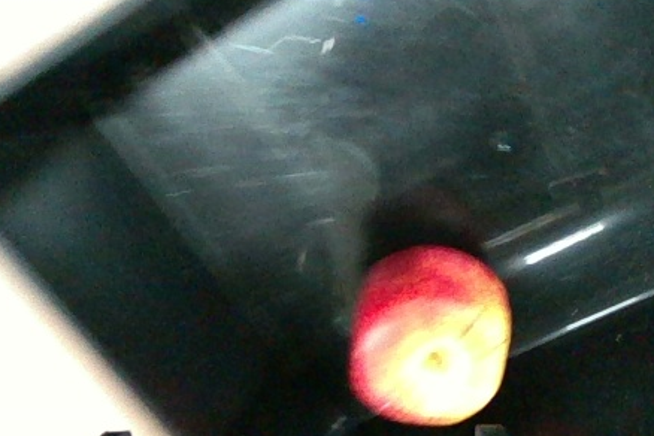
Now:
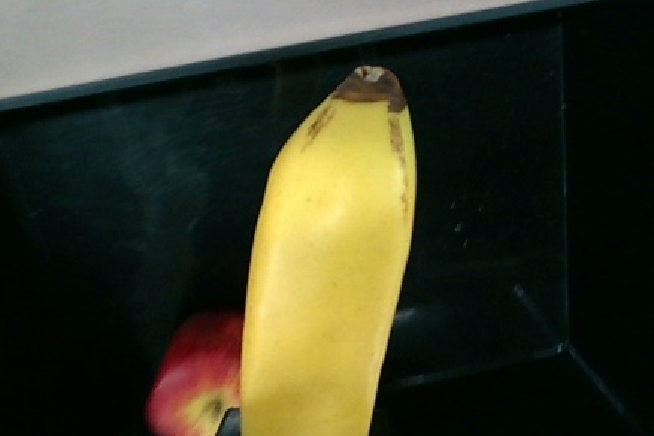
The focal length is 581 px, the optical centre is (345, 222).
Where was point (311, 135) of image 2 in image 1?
moved
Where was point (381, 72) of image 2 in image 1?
moved
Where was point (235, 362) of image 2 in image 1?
[445, 299]
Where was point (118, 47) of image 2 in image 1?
out of view
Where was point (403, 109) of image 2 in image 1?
moved
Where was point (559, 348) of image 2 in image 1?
out of view
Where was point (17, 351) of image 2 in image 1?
[202, 342]
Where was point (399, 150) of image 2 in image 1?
moved
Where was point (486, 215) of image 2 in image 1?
out of view
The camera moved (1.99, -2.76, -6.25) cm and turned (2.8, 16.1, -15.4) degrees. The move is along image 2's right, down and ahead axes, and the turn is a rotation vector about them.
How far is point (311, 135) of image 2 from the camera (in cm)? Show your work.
Same point in image 1: it moved, so can't triangulate
Estimated depth ~ 11.9 cm
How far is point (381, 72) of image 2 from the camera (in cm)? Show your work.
Same point in image 1: it moved, so can't triangulate
Estimated depth ~ 12.8 cm
